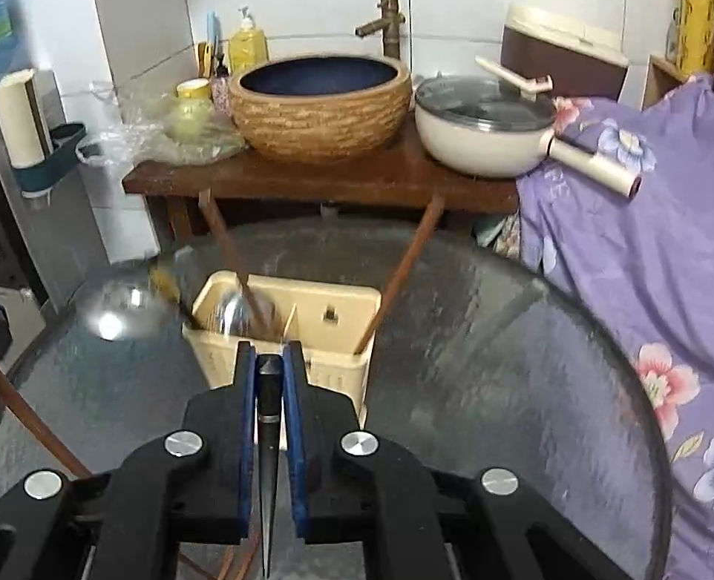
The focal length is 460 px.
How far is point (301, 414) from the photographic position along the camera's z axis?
95 mm

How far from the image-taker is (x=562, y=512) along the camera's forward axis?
0.37 m

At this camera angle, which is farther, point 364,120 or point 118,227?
point 118,227

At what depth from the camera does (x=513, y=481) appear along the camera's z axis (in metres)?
0.08

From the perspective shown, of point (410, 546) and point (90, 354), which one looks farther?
point (90, 354)

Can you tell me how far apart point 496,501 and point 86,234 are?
1.16 metres

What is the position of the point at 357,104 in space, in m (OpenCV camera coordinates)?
(0.009, -0.328, 0.767)

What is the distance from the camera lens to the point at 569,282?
0.76 metres

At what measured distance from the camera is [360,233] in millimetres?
706

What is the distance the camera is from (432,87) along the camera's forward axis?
84.1 cm

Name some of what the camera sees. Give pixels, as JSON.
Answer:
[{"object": "dark chopstick", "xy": [267, 470]}]

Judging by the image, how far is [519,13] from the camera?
82.6 centimetres

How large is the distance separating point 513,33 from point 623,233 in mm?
492

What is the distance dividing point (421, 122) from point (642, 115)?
548mm

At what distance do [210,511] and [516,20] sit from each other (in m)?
1.06

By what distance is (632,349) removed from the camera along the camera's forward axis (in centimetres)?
66.2

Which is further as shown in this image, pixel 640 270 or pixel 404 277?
pixel 640 270

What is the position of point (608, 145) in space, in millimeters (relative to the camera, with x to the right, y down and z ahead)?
(466, -237, 706)
